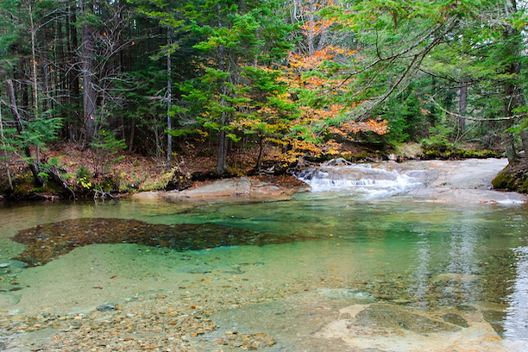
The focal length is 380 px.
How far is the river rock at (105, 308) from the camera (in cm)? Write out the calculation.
Endpoints: (95, 308), (116, 308)
Real size ≈ 24.2 cm
Apparent size = 116 - 95 = 21 px
Distance = focal length × real size / apparent size = 380 × 24.2 / 21 = 437.9 cm
